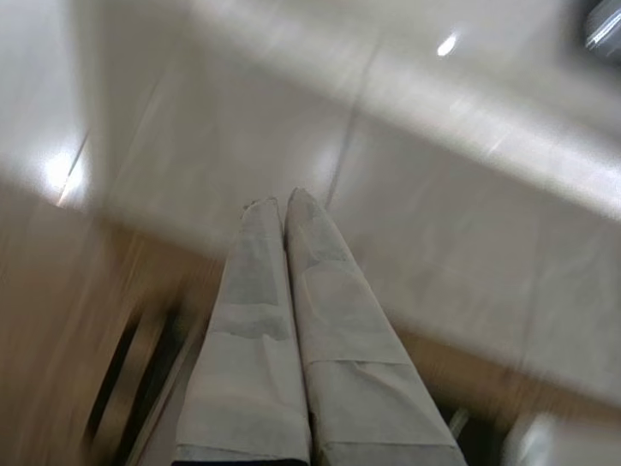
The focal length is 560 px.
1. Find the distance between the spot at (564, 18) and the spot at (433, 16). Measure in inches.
about 5.6 in
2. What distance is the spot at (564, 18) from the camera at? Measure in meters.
about 0.573 m
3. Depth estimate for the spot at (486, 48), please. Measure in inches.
about 20.9 in
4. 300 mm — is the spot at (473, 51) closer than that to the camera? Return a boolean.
false
